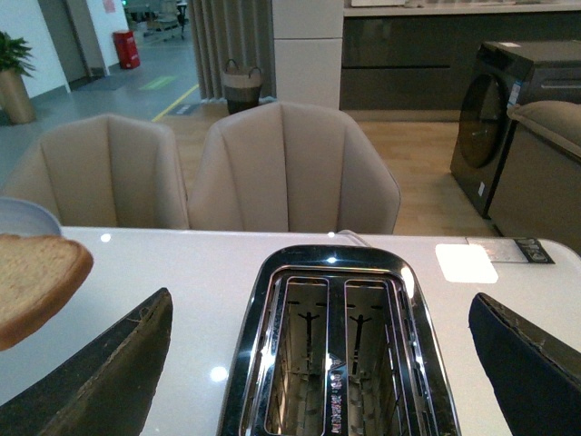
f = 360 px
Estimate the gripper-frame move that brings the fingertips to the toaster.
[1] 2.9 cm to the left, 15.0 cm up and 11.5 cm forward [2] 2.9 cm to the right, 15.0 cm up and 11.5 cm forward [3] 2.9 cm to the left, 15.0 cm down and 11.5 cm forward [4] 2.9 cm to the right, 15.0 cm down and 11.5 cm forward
4
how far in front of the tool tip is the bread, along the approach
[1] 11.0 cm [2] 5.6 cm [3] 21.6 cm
1
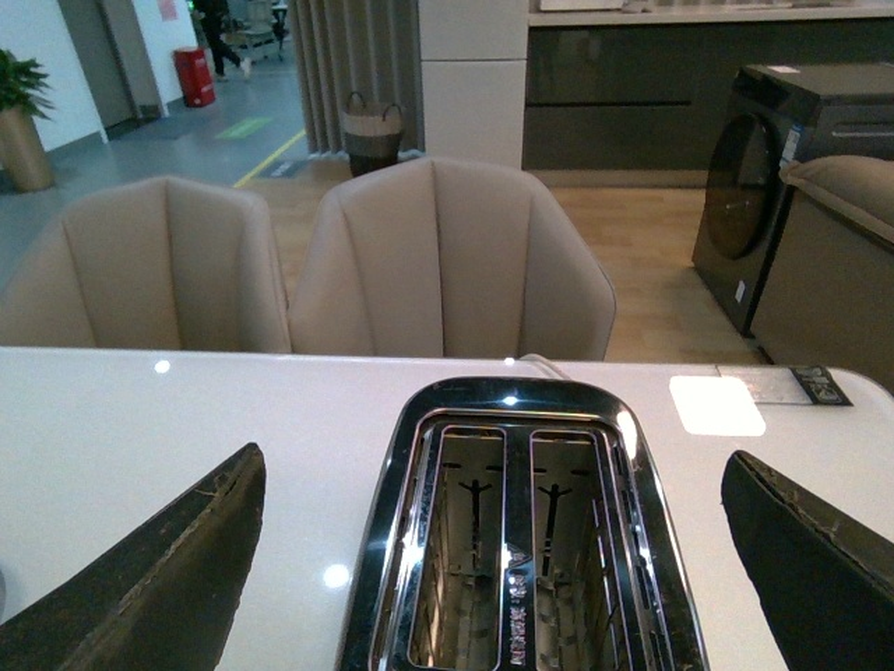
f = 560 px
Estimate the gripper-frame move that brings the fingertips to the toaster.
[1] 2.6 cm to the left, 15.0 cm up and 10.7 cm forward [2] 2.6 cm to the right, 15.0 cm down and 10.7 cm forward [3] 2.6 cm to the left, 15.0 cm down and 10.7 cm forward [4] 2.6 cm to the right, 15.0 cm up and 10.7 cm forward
2
